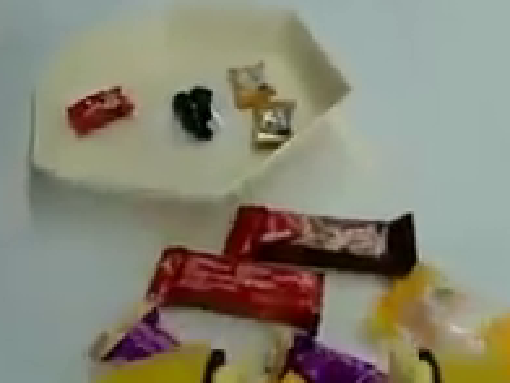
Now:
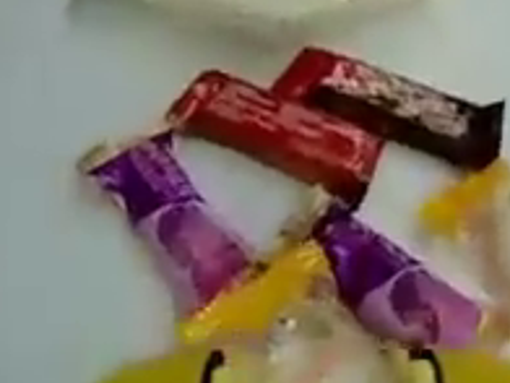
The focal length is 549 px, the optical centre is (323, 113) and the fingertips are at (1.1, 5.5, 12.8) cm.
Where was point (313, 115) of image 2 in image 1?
[263, 269]
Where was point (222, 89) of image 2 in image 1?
[185, 263]
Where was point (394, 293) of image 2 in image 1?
out of view
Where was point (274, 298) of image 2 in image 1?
out of view
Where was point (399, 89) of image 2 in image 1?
[324, 228]
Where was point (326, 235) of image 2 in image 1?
[298, 363]
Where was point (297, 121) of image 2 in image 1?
[252, 276]
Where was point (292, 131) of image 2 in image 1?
[250, 286]
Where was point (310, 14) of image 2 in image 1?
[240, 185]
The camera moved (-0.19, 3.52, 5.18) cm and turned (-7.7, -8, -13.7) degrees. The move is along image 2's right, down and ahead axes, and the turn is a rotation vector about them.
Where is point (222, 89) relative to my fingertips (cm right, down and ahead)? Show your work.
Same point in image 1: (185, 263)
Lens distortion: too large to triangulate
Depth ~ 22.0 cm
Right of the camera = (x - centre x) * depth / focal length = (222 - 323) * 22.0 / 549 = -4.0 cm
Down from the camera = (y - centre y) * depth / focal length = (89 - 113) * 22.0 / 549 = -1.0 cm
Offset = (right, down, depth) - fingertips = (-4.0, -1.0, 22.0) - (1.1, 5.5, 12.8) = (-5.1, -6.5, 9.2) cm
Between the fingers? no
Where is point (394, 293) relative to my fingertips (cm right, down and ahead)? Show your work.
Same point in image 1: out of view, so can't triangulate
Depth ~ 15.8 cm
Right of the camera ~ 2.1 cm
Down from the camera ~ 5.4 cm
Offset = (right, down, depth) - fingertips = (2.1, 5.4, 15.8) - (1.1, 5.5, 12.8) = (1.0, -0.1, 3.0) cm
Between the fingers? no
